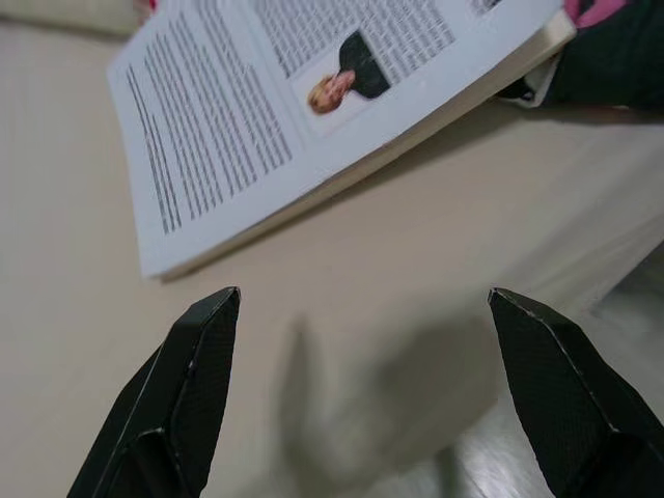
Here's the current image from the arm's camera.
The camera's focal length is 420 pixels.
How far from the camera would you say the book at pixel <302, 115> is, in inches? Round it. 8 inches
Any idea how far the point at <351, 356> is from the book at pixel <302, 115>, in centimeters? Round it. 11 centimeters
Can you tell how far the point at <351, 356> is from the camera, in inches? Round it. 7 inches
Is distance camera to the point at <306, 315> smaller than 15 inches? Yes
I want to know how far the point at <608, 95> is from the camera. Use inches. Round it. 7 inches
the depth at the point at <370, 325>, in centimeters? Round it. 17 centimeters
